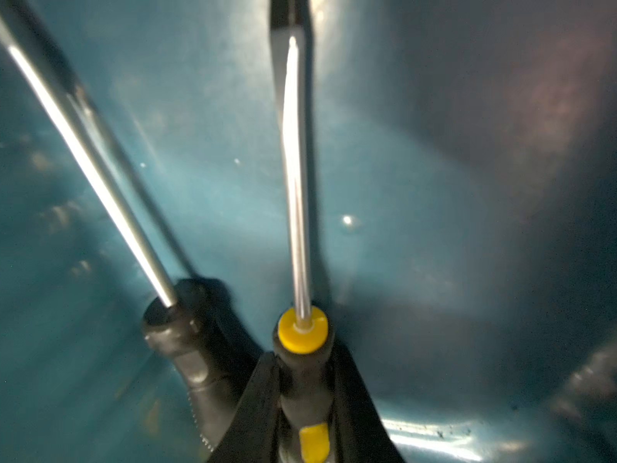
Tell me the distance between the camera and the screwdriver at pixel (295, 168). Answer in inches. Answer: about 2.4 inches
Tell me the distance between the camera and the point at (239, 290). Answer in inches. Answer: about 3.7 inches
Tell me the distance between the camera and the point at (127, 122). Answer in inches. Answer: about 2.5 inches
